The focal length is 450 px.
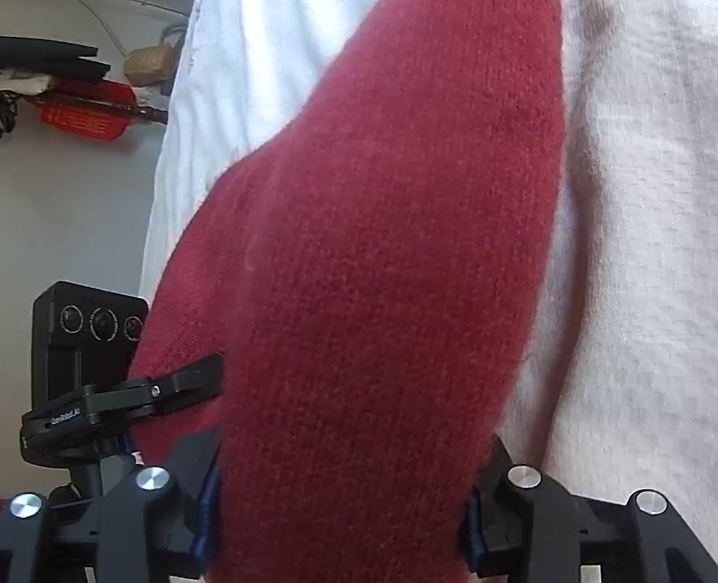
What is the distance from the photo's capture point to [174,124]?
71.1cm

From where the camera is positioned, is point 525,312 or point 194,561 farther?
point 525,312

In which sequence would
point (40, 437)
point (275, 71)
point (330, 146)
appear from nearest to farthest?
1. point (330, 146)
2. point (40, 437)
3. point (275, 71)

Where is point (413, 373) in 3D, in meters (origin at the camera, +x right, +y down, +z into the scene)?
(0.011, 0.016, 0.085)

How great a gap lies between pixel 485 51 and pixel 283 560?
0.403ft

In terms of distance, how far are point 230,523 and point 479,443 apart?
0.184 ft

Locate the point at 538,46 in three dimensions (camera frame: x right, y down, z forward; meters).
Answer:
(0.047, -0.062, 0.095)

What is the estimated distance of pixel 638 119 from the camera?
0.414ft

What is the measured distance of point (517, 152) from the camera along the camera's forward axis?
92mm

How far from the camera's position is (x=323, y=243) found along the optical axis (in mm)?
87

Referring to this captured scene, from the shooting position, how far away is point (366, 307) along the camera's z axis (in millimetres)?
86

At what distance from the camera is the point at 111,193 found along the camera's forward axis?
76.05 inches

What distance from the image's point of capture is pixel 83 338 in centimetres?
23.1

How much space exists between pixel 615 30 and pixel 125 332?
316mm

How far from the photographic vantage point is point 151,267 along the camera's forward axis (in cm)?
70.1

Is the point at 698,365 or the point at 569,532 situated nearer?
the point at 569,532

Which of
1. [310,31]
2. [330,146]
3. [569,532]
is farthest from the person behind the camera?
[310,31]

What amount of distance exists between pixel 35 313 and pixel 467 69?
269mm

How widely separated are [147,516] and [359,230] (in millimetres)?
71

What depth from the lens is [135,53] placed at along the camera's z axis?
1.891m

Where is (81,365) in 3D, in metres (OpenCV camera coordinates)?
(-0.163, 0.045, 0.225)

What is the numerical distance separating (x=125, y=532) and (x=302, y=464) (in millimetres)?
38

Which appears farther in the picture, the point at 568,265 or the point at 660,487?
the point at 568,265
